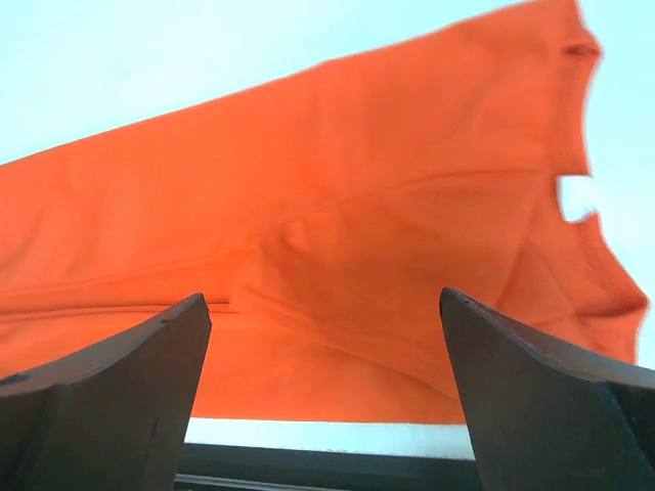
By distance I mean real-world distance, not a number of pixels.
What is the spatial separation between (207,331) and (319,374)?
14.7 centimetres

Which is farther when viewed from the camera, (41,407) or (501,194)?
(501,194)

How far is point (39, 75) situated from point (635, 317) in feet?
1.564

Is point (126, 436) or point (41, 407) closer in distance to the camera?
point (41, 407)

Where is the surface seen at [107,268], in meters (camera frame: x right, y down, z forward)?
(-0.179, 0.014, 0.322)

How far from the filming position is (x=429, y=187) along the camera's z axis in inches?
9.78

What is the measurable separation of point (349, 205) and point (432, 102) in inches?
3.21

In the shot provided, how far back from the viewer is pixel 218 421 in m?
0.303

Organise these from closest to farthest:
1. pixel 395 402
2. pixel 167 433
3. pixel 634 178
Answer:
pixel 167 433 < pixel 634 178 < pixel 395 402

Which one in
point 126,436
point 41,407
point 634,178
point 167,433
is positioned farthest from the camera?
point 634,178

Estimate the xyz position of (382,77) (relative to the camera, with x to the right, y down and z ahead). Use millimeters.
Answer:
(34, -111, 254)

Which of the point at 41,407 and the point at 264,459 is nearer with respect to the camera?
the point at 41,407

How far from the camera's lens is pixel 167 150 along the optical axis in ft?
0.989

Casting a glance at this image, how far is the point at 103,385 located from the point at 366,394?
0.212 metres

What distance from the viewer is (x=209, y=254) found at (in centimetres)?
29.0

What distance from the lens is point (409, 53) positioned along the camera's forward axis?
0.816ft

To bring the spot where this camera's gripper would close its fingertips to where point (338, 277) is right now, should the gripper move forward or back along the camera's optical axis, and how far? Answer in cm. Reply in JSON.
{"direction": "forward", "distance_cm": 11.9}

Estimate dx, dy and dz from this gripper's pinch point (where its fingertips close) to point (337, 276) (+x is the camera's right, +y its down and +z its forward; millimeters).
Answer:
(7, 0, 119)

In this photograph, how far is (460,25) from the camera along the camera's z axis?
0.239 m

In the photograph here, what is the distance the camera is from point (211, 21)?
290mm

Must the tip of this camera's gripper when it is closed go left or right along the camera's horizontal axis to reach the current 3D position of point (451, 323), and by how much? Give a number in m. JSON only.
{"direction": "right", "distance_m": 0.043}

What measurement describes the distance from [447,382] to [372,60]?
0.211m

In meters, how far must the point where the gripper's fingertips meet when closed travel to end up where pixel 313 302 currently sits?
0.126

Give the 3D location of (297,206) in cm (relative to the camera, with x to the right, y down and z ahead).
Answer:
(-2.2, -3.1, 27.4)

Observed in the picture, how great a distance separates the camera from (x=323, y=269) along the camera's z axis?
0.271 metres

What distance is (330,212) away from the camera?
0.268 metres

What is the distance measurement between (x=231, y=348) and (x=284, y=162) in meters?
0.139
